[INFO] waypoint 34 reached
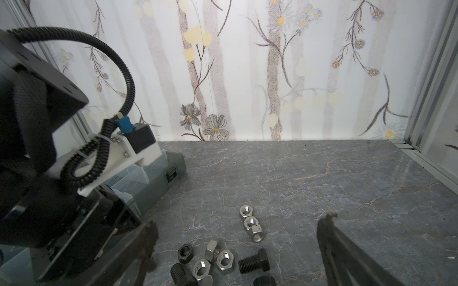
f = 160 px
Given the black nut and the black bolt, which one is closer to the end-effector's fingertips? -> The black bolt
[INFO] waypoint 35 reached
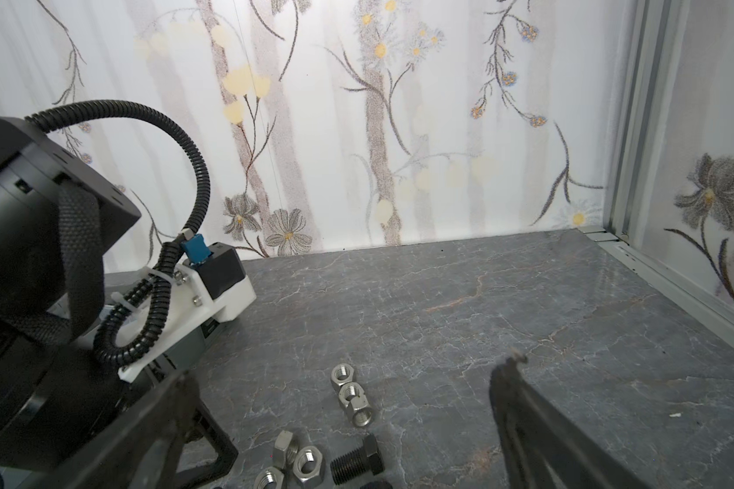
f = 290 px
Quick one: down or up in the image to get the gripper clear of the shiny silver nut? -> Up
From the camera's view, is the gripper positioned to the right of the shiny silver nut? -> Yes
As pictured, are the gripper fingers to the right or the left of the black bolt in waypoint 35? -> Left
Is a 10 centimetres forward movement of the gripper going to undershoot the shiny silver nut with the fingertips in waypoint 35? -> No
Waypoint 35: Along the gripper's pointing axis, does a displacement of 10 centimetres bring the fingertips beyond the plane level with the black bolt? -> Yes
